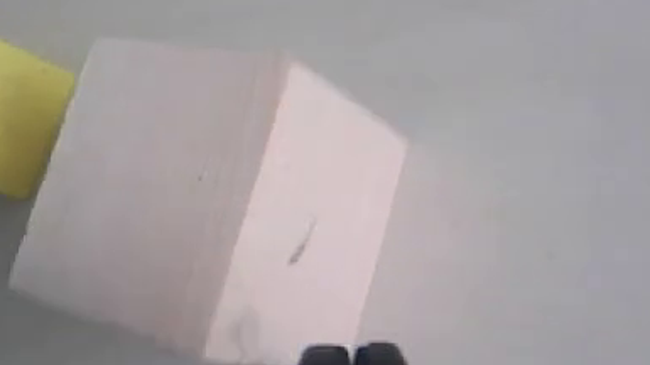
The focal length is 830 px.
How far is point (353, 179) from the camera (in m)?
0.264
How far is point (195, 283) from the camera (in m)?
0.221
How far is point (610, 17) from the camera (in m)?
0.266
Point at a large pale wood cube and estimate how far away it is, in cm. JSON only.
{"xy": [215, 200], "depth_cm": 22.4}
